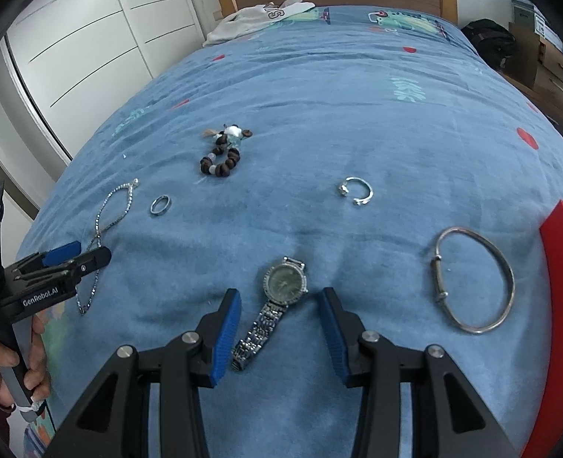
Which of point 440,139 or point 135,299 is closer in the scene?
point 135,299

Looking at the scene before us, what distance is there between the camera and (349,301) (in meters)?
0.11

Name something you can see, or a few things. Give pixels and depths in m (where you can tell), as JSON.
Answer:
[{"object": "red box", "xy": [559, 252]}, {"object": "silver bangle", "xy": [476, 281]}, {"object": "dark beaded bracelet", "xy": [224, 151]}, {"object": "open silver ring", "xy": [355, 192]}, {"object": "wristwatch", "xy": [274, 303], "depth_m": 0.115}, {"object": "plain band ring", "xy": [160, 205]}]

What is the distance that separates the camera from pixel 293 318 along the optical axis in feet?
0.36

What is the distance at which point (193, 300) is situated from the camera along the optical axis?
0.13 metres

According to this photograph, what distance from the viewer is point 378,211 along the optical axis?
13.3 cm

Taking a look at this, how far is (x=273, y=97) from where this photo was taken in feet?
0.81

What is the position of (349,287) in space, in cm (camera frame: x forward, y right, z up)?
(11.1, 3.5, -3.0)

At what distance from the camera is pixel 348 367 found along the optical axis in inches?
2.44

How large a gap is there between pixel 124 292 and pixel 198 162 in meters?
0.13

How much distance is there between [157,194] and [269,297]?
146 mm

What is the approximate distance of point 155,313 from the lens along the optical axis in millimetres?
126

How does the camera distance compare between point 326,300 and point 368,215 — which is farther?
point 368,215

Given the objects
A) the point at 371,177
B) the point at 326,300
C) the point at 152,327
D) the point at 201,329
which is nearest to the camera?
the point at 201,329

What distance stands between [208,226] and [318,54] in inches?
16.42

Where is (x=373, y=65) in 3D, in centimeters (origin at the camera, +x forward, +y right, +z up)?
(28.9, 15.5, 27.8)

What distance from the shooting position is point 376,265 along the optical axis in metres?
0.11

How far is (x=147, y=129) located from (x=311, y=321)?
0.35m
